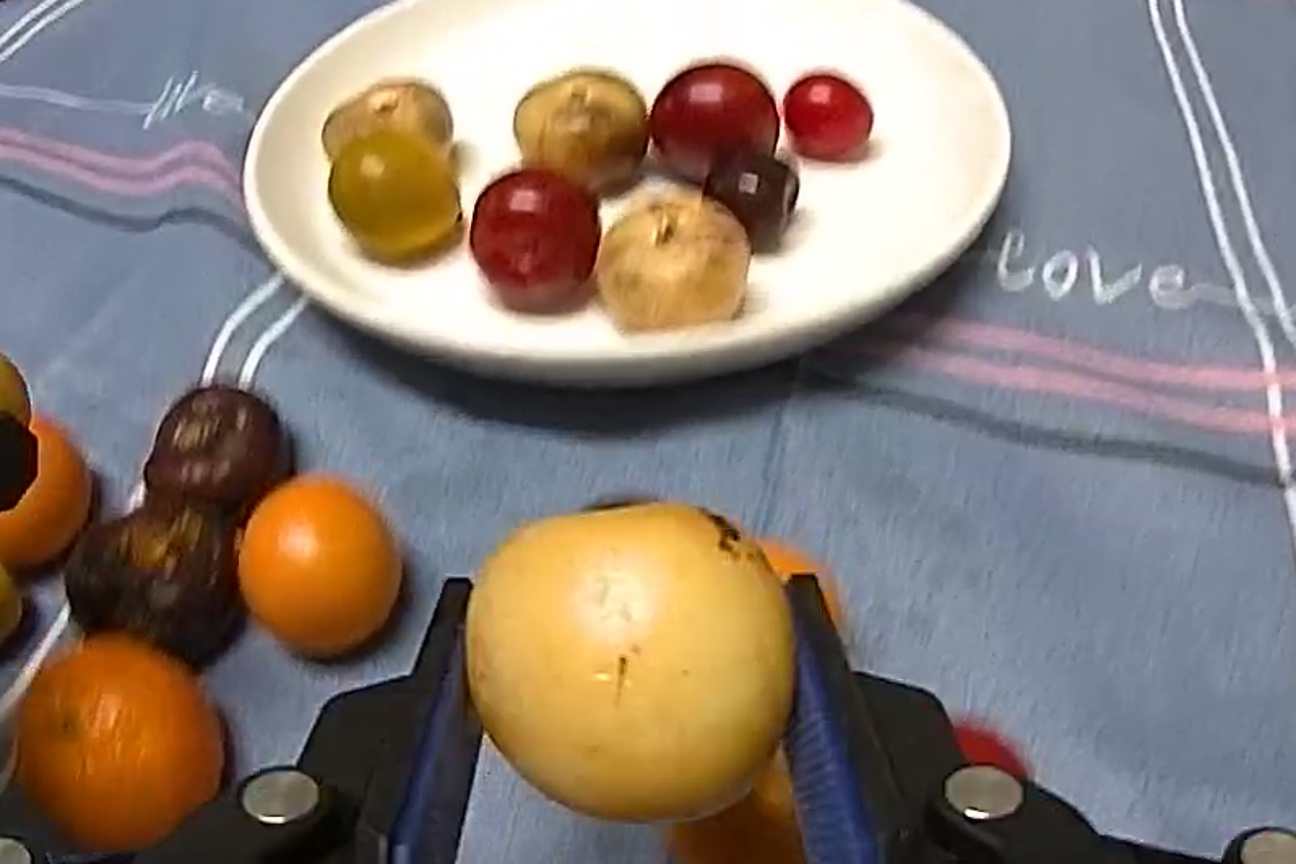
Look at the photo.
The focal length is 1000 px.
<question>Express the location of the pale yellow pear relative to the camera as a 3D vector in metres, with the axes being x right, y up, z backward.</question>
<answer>[0.000, -0.029, -0.093]</answer>
